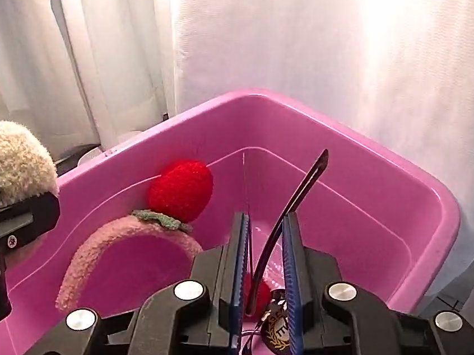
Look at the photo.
i wonder if the red pom-pom is wider than 14cm
Write 1 for yes and 0 for no.
Answer: 0
What's the spatial distance between the pink plastic bin at pixel [424, 190] and the red pom-pom at pixel [180, 190] (cm)?
Answer: Around 20.7cm.
